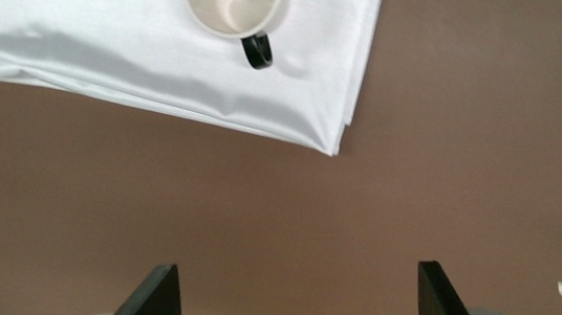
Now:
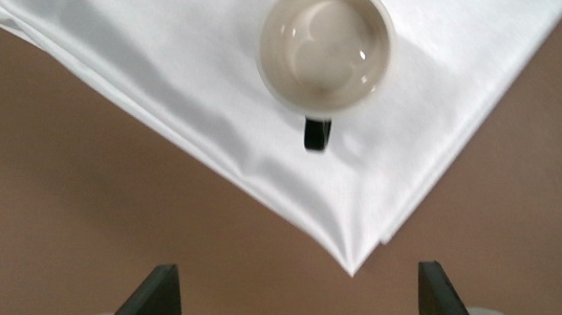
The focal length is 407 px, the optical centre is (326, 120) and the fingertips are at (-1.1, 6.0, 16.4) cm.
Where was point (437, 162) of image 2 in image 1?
[358, 46]
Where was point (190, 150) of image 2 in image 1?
[180, 113]
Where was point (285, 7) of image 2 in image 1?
out of view
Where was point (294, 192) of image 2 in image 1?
[266, 113]
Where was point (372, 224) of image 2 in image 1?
[331, 111]
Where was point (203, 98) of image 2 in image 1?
[176, 73]
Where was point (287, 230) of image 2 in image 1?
[275, 146]
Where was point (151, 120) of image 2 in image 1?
[145, 104]
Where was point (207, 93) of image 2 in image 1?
[177, 68]
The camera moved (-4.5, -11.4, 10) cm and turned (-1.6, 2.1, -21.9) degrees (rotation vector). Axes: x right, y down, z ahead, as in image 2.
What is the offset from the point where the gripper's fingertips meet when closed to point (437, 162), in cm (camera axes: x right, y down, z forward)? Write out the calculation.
Same point in image 1: (358, 46)
Lens distortion: small
Corrected for the turn = (358, 46) rotated by (1.6, -2.1, 21.9) degrees = (371, 49)
Parallax in y = 49 - 162 = -113 px
Pixels from centre = 49 - 120 = -71 px
Depth = (focal length * move down - pixels from centre * move ahead) / parallax = (407 * (-11.4) - (-71) * 10) / (-113) = (-4639.8 - (-710)) / (-113) = -3929.8 / (-113) = 34.8 cm
Right of the camera = (x - centre x) * depth / focal length = (437 - 326) * 34.8 / 407 = 9.5 cm
Down from the camera = (y - centre y) * depth / focal length = (162 - 120) * 34.8 / 407 = 3.6 cm
Offset = (right, down, depth) - fingertips = (9.5, 3.6, 34.8) - (-1.1, 6.0, 16.4) = (10.6, -2.4, 18.4) cm
If I closed now, would that point be between the fingertips? no
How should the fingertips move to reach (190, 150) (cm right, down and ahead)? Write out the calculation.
Same point in image 1: (180, 113)
Lens distortion: small
Corrected for the turn = (180, 113) rotated by (1.6, -2.1, 21.9) degrees = (178, 44)
Parallax in y = 44 - 150 = -106 px
Pixels from centre = 44 - 120 = -76 px
Depth = (focal length * move down - pixels from centre * move ahead) / parallax = (407 * (-11.4) - (-76) * 10) / (-106) = (-4639.8 - (-760)) / (-106) = -3879.8 / (-106) = 36.6 cm
Right of the camera = (x - centre x) * depth / focal length = (190 - 326) * 36.6 / 407 = -12.2 cm
Down from the camera = (y - centre y) * depth / focal length = (150 - 120) * 36.6 / 407 = 2.7 cm
Offset = (right, down, depth) - fingertips = (-12.2, 2.7, 36.6) - (-1.1, 6.0, 16.4) = (-11.1, -3.3, 20.2) cm
If I closed now, would that point be between the fingertips? no
